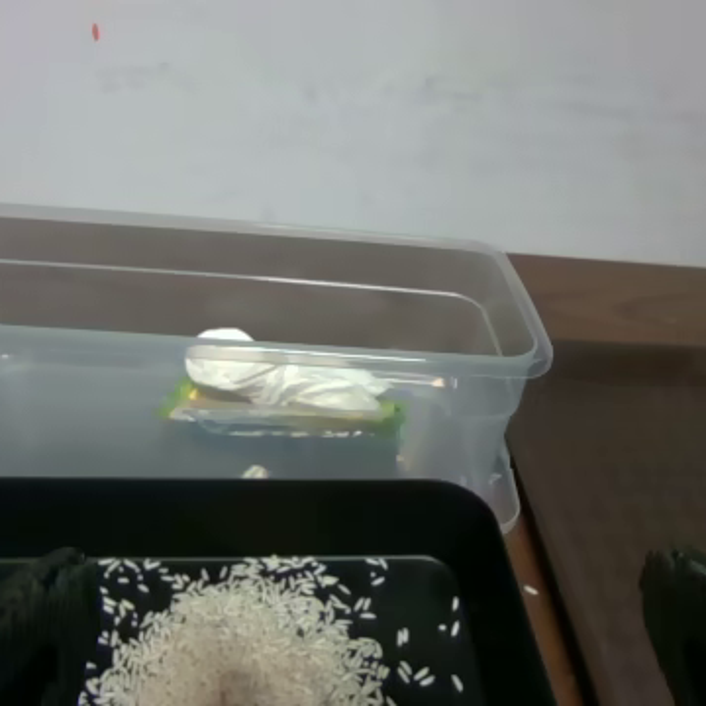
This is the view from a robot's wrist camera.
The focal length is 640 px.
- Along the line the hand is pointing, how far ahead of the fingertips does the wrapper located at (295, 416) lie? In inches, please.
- approximately 6.5 inches
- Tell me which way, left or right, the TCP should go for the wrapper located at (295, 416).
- left
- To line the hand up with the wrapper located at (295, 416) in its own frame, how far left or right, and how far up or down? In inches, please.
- 1.2 inches left; 2.9 inches down
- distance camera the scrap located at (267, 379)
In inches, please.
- approximately 10.5 inches
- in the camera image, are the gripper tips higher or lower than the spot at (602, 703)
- higher
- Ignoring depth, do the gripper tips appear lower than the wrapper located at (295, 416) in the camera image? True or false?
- true
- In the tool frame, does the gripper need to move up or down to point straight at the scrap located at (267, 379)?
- down
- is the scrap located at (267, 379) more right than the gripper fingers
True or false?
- false
